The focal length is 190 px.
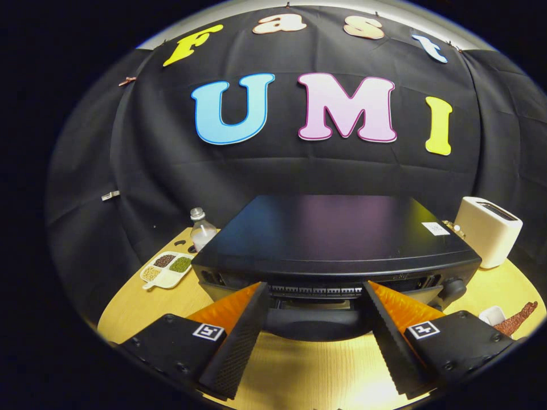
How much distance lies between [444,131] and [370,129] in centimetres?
37.2

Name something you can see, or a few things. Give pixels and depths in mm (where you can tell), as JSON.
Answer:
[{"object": "table", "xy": [297, 370]}, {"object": "black toaster oven", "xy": [337, 239], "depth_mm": 184}]

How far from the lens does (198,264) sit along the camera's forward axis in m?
0.168

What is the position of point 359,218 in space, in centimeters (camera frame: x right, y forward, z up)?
(11.1, 22.3, -2.1)

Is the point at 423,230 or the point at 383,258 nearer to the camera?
the point at 383,258

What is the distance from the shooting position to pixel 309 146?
0.611m

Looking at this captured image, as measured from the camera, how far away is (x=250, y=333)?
8.8 cm

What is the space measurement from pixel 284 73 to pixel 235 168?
1.471ft

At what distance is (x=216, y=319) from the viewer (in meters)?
0.087

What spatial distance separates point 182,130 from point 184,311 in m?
0.678

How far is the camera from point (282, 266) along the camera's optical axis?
15.4 cm

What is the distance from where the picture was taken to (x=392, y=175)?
585 millimetres

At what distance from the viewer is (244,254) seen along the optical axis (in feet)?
0.582

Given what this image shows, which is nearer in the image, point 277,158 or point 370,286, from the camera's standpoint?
point 370,286

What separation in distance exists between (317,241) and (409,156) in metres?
0.642

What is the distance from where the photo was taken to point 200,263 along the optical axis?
17.0 cm

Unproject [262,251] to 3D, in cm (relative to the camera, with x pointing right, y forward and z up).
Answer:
(-1.2, 18.0, -5.2)

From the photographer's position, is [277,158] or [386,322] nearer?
[386,322]
